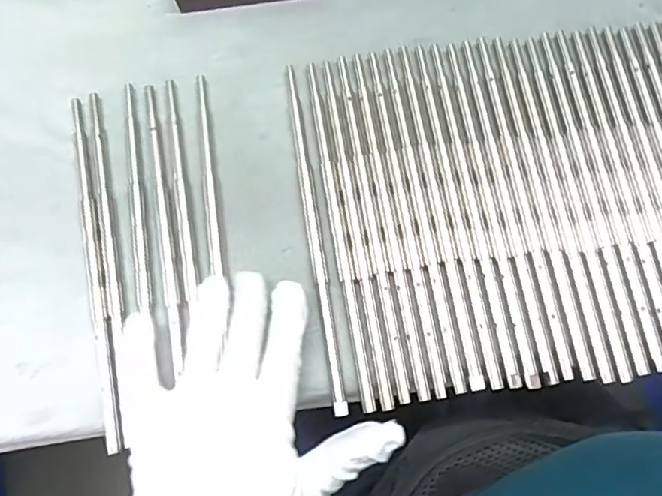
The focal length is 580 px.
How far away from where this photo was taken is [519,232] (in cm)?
33.2

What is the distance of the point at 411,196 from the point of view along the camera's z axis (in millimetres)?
340

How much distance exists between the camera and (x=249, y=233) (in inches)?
13.48

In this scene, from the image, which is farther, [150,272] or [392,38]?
[392,38]

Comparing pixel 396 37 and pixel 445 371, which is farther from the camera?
pixel 396 37

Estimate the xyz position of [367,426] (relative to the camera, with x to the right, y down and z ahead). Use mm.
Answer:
(18, 88, 285)

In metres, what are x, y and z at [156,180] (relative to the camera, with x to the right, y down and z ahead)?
(-0.105, -0.041, 0.351)

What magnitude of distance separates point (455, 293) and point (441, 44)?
161 millimetres

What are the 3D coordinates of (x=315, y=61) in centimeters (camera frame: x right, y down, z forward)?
(-1.0, -11.9, 36.8)

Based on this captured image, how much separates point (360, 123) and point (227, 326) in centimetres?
14.6

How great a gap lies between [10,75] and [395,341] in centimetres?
29.2

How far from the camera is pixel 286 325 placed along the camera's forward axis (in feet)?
1.009

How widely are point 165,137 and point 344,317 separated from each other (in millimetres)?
157

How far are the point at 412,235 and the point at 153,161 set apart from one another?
16.3 cm

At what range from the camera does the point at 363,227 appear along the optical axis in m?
0.337

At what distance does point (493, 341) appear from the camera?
31.8 cm

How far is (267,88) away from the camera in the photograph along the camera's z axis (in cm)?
36.5

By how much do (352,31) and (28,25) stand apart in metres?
0.212

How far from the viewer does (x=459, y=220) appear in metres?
0.335

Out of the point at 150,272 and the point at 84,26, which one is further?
the point at 84,26

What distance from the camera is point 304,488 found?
0.276m
